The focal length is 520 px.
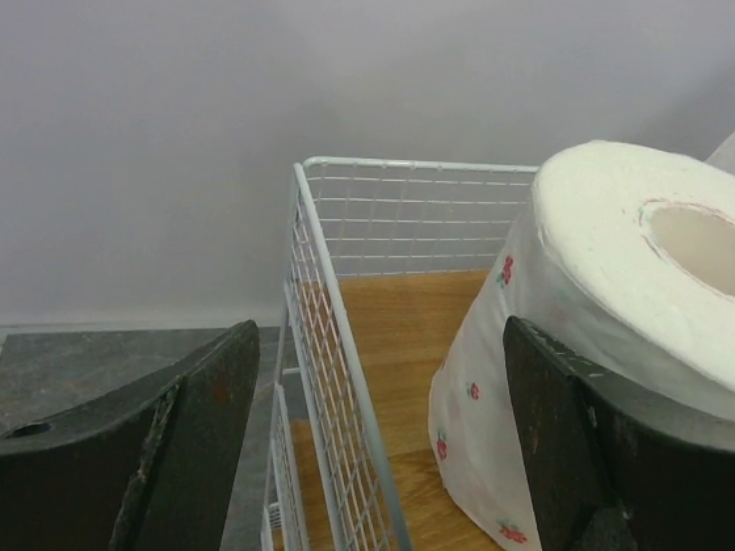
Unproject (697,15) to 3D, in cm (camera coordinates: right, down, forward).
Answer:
(34.3, -27.1, 51.2)

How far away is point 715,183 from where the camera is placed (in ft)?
0.537

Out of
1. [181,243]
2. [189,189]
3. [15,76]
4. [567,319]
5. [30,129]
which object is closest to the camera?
[567,319]

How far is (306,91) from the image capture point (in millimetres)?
507

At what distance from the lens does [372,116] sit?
0.540m

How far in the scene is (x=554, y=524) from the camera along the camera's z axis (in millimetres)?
106

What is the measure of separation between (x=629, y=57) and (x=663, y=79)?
0.201 ft

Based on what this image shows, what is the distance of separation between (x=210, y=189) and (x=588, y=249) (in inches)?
20.09

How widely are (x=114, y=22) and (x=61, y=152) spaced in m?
0.151

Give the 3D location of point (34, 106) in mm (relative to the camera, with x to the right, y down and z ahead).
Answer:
(-303, -154, 472)

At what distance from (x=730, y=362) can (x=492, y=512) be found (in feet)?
0.327

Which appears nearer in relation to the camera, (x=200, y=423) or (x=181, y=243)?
(x=200, y=423)

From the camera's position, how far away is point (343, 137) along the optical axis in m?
0.553

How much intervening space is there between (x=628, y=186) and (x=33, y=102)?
0.513 meters

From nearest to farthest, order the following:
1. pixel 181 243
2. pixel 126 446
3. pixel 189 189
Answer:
pixel 126 446
pixel 189 189
pixel 181 243

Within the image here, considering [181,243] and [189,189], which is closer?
[189,189]

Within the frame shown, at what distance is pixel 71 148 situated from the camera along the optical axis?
1.671 ft

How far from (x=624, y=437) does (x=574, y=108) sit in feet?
1.905

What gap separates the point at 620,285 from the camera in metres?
0.120

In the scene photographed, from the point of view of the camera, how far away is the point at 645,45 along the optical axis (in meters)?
0.529

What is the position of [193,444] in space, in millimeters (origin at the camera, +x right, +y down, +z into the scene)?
(-33, 32, 100)

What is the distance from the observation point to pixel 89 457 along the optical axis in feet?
0.215

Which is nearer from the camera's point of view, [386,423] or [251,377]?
[251,377]
